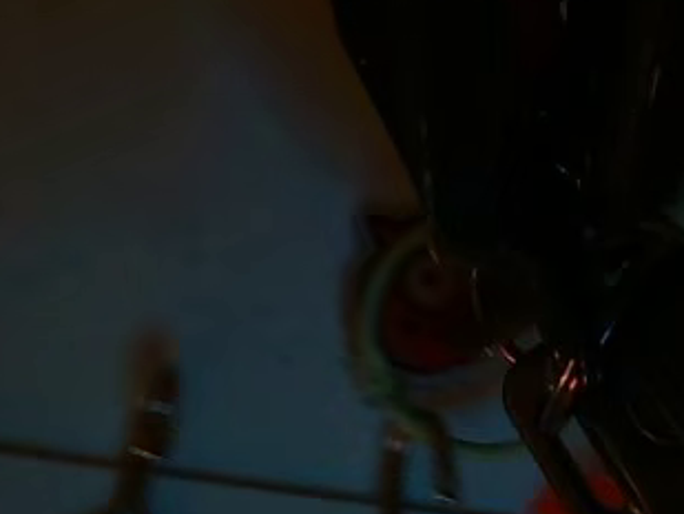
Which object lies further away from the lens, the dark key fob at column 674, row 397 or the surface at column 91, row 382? the surface at column 91, row 382
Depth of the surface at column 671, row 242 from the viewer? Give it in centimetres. 9.2 centimetres
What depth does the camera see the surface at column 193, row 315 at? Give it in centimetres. 14.3 centimetres
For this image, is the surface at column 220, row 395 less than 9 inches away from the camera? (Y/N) Y
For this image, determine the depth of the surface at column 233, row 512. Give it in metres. 0.142 metres
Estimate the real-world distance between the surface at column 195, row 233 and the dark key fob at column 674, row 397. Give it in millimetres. 81 millimetres
